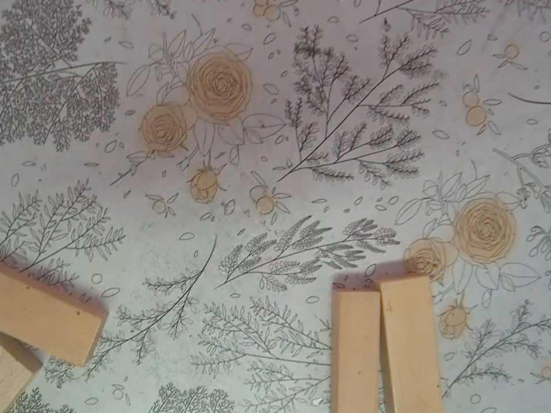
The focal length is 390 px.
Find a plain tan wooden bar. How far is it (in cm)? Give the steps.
Position in the image: (356, 307)
Edge pixels: (331, 358), (379, 359)
Span in the image = sqrt((379 - 331)^2 + (359 - 358)^2) = 48 px
Actual span ≈ 2.8 cm
Depth = focal length * actual span / span in the image = 390 * 2.8 / 48 = 22.8 cm
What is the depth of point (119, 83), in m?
0.233
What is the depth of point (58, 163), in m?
0.234
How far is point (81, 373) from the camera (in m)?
0.240
